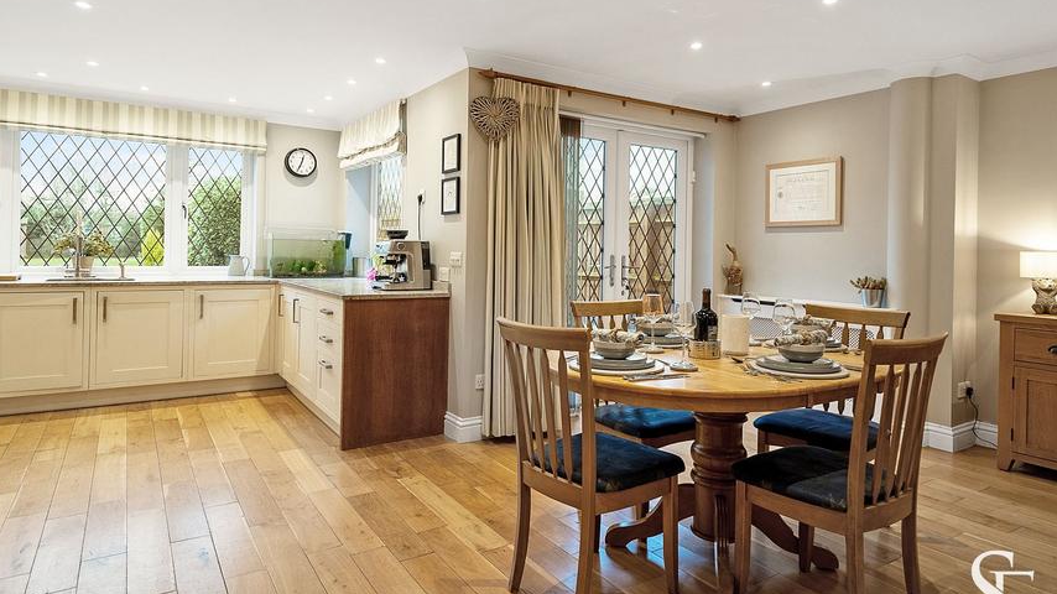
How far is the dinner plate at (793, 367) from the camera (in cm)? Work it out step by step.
Endpoints: (753, 364), (845, 369)
Real size ~ 31.8 cm
Size in the image = sqrt((845 - 753)**2 + (369 - 364)**2) = 92 px
Focal length ~ 630 px
Distance = focal length * real size / size in the image = 630 * 31.8 / 92 = 217.8 cm
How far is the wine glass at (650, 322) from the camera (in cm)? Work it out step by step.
Endpoints: (655, 293), (651, 351)
Real size ~ 25.1 cm
Size in the image = sqrt((655 - 651)**2 + (351 - 293)**2) = 58 px
Distance = focal length * real size / size in the image = 630 * 25.1 / 58 = 272.6 cm
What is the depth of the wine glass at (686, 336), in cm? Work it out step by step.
Endpoints: (680, 301), (683, 370)
Real size ~ 29.4 cm
Size in the image = sqrt((683 - 680)**2 + (370 - 301)**2) = 69 px
Distance = focal length * real size / size in the image = 630 * 29.4 / 69 = 268.4 cm
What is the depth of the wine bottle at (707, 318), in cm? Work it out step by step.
Endpoints: (707, 288), (705, 342)
Real size ~ 21.9 cm
Size in the image = sqrt((707 - 705)**2 + (342 - 288)**2) = 54 px
Distance = focal length * real size / size in the image = 630 * 21.9 / 54 = 255.5 cm
